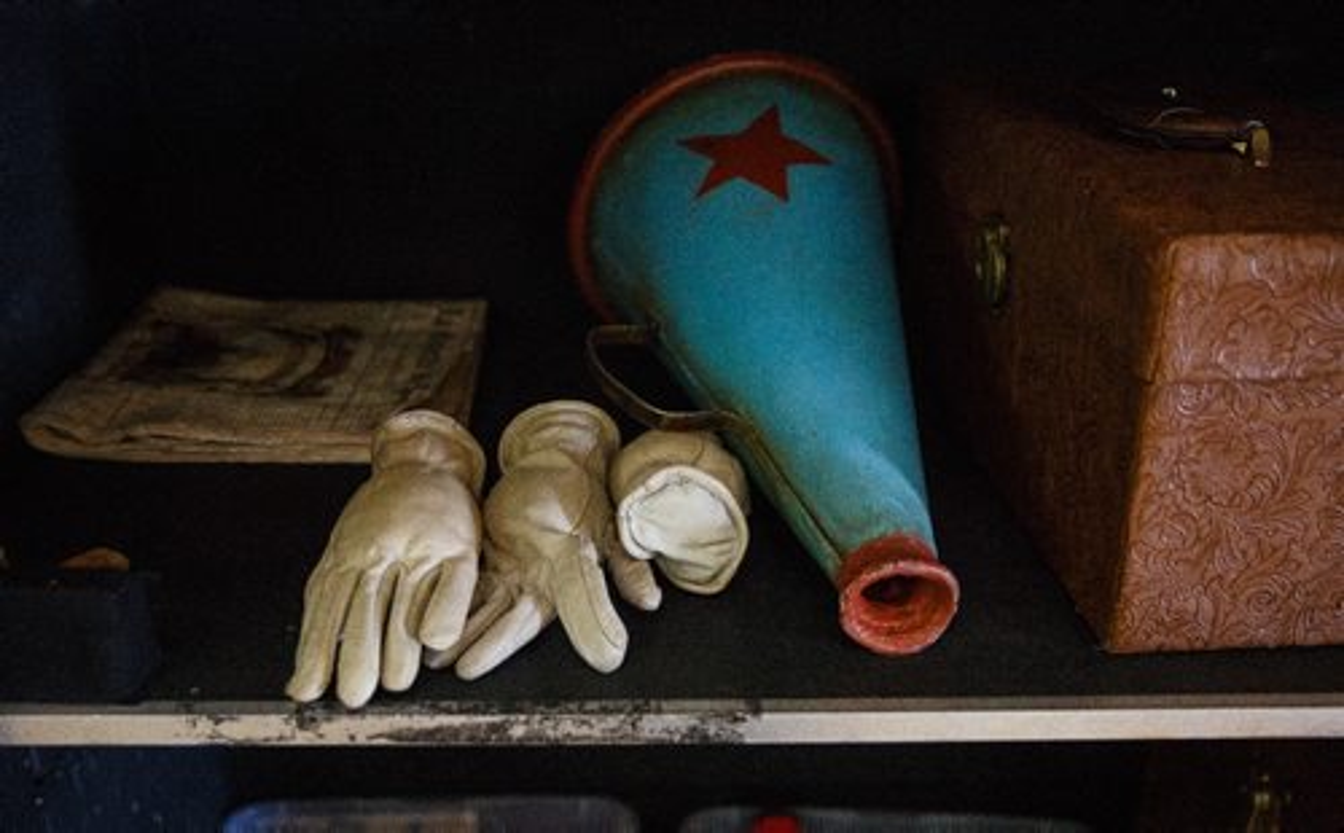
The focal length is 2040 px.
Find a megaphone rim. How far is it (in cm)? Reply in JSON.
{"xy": [678, 87], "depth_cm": 161.2}
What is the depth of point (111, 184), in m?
1.72
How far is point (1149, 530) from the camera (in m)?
1.30
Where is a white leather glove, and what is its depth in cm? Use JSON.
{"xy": [396, 562], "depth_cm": 133.2}
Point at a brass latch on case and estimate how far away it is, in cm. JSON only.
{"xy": [993, 261], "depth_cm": 147.9}
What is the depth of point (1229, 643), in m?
1.33
